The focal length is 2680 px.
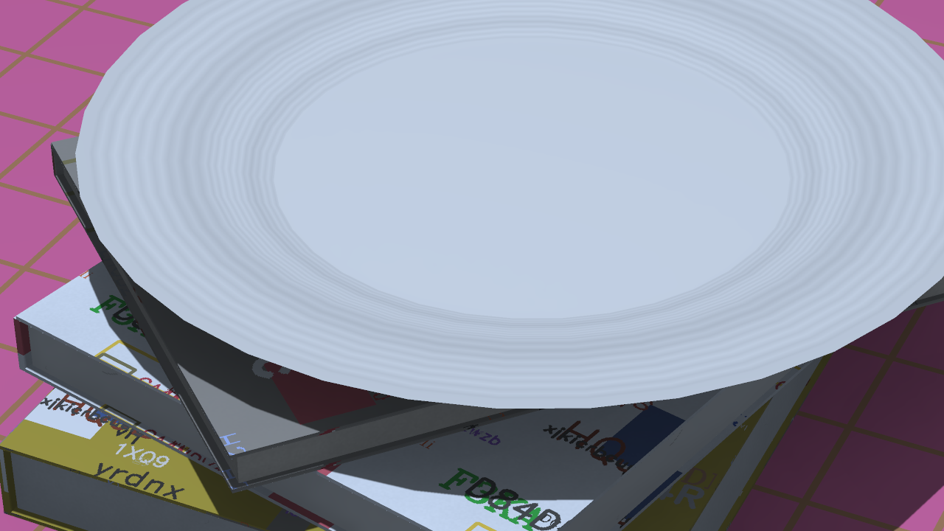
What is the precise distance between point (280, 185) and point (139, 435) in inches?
2.83

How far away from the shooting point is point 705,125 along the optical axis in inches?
26.16

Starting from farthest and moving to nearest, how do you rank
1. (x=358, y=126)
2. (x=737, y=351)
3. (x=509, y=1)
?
(x=509, y=1) > (x=358, y=126) > (x=737, y=351)

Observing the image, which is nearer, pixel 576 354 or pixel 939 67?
pixel 576 354

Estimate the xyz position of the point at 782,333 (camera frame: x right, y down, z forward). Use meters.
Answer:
(0.067, 0.015, 0.578)

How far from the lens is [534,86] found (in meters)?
0.680

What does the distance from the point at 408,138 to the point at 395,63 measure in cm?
3.6

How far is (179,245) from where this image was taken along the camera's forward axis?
0.607m

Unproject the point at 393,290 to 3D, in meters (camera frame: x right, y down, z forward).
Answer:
(-0.018, 0.006, 0.607)

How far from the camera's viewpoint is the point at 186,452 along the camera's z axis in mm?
605

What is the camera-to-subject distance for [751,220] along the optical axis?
630 mm

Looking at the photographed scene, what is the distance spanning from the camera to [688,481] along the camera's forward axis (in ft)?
1.963

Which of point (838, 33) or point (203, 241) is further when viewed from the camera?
point (838, 33)

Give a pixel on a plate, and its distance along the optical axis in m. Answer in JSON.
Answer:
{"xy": [524, 188], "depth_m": 0.641}

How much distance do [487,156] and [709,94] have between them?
63mm

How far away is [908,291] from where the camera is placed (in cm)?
58.7

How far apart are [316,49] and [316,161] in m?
0.047

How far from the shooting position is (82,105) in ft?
2.526
